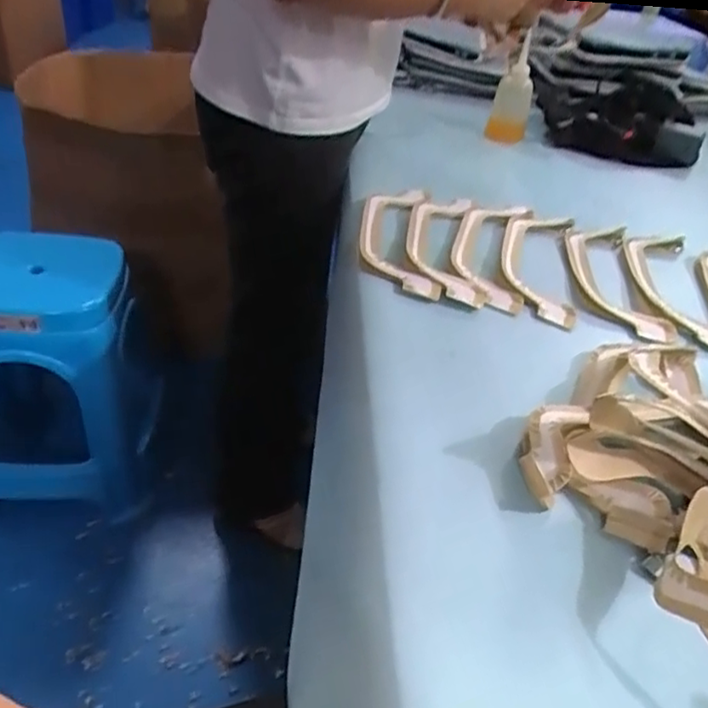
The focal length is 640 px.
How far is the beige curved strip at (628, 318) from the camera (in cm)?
72.8
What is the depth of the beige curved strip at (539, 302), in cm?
73.5
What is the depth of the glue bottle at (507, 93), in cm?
109.0
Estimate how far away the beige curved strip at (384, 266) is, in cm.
74.0
